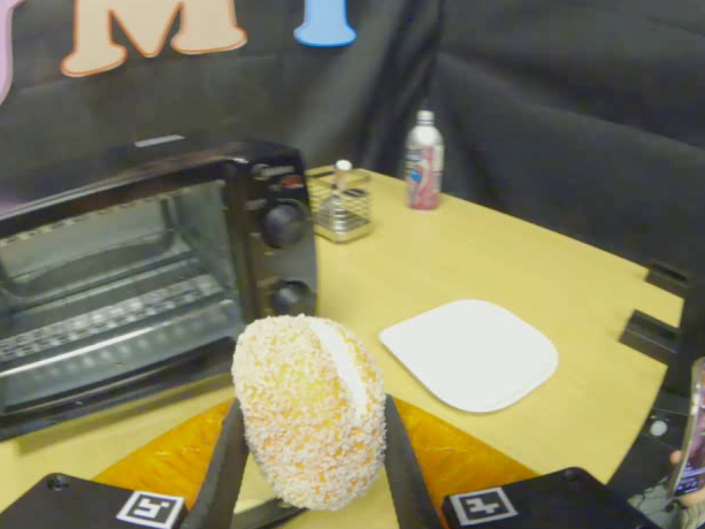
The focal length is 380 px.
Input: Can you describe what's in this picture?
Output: A gripper holds a rounded, crumb-coated item above a yellow table with a black toaster oven, a white plate, a small wire basket and a bottle, in front of a dark cloth backdrop.
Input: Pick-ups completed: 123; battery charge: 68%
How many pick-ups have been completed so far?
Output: 123 pick-ups have been completed.
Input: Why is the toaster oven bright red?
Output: It's actually black.
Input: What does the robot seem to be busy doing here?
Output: Moving a crumb-coated food item
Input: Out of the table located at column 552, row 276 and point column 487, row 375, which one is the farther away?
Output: the table located at column 552, row 276
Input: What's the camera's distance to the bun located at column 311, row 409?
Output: 11.2 centimeters
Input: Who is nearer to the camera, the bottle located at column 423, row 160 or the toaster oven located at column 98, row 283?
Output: the toaster oven
